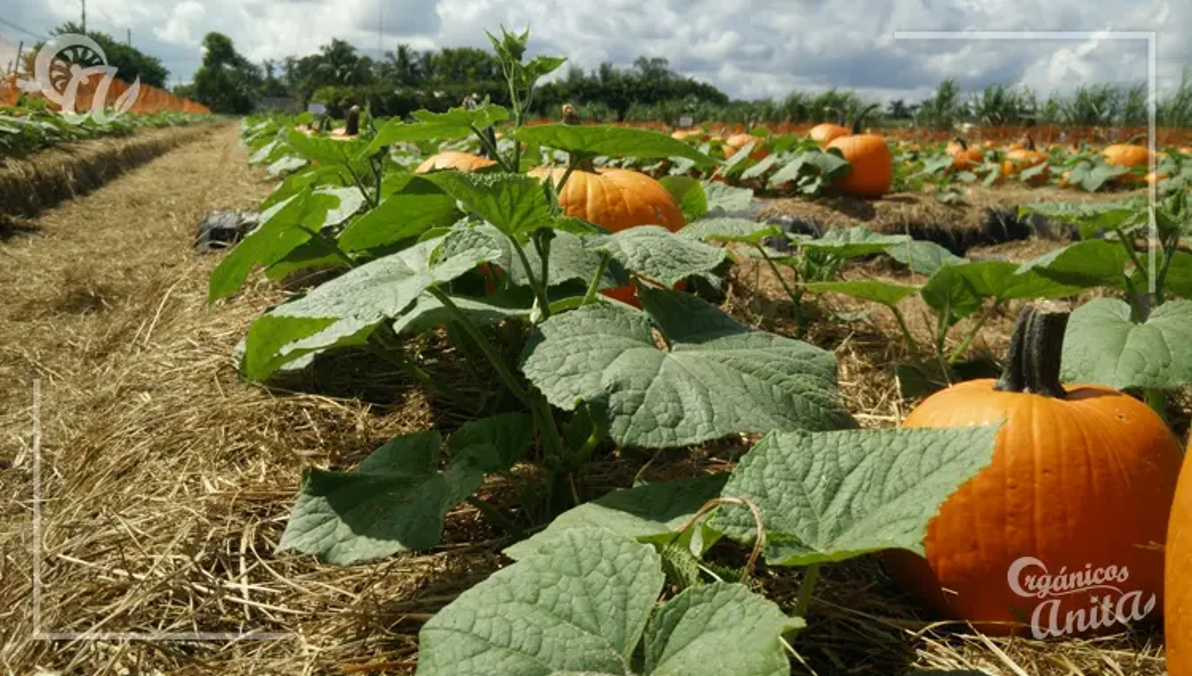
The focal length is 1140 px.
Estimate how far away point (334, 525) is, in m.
1.000
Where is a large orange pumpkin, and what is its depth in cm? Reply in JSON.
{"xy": [1048, 498], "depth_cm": 103.0}
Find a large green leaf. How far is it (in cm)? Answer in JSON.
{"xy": [682, 371], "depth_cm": 97.3}
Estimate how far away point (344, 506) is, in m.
1.020
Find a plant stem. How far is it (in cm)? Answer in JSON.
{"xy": [482, 345], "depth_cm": 111.2}
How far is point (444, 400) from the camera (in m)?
1.466
